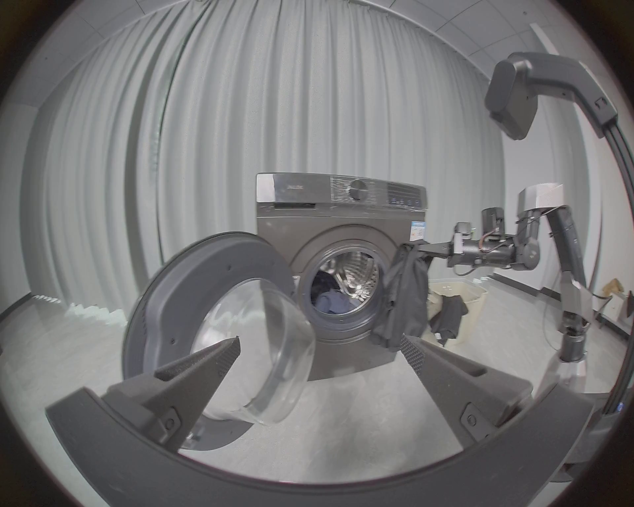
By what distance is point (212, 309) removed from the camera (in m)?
0.217

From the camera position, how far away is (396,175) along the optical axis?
43.78 inches

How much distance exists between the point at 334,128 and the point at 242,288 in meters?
1.129

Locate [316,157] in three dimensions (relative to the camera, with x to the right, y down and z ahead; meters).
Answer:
(-0.002, -0.597, 0.993)

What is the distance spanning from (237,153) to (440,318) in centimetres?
143.3

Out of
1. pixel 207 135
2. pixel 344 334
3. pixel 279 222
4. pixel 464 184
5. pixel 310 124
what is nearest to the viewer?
pixel 279 222

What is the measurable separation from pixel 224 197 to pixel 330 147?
0.711m

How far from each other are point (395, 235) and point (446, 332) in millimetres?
613

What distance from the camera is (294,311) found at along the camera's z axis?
1.257 ft

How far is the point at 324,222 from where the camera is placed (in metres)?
0.506

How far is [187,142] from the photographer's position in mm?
757

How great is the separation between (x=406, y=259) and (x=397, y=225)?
20.2 cm

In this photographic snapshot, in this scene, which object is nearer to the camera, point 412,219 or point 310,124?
point 412,219

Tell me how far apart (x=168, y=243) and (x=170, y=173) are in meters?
0.439

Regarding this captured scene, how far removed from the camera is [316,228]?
19.96 inches

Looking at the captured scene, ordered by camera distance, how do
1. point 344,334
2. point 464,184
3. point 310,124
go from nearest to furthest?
1. point 344,334
2. point 310,124
3. point 464,184

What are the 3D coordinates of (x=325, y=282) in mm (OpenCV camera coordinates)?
(44, 159, 897)

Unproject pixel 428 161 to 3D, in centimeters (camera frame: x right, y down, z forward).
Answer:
(89.5, -73.2, 112.1)

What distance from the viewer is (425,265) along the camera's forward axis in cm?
39.9

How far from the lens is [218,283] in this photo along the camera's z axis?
0.227 meters

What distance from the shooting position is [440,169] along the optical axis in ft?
3.797

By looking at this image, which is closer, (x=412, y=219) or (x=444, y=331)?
(x=412, y=219)

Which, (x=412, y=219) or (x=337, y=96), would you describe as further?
(x=337, y=96)
